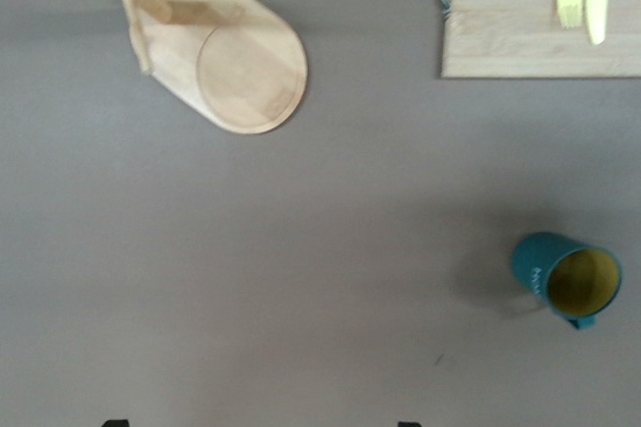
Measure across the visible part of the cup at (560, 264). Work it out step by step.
Actual span ≈ 11.8 cm
Edge pixels: (527, 237), (609, 304)
Span in the image = sqrt((609 - 527)^2 + (304 - 237)^2) = 106 px
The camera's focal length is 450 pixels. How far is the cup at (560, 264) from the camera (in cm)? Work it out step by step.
Depth = focal length * actual span / span in the image = 450 * 11.8 / 106 = 50.1 cm
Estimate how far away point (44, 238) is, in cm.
60.2
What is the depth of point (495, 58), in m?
0.50
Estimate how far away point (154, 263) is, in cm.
60.3
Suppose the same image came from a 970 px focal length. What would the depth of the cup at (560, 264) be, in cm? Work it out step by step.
Depth = focal length * actual span / span in the image = 970 * 11.8 / 106 = 108.0 cm
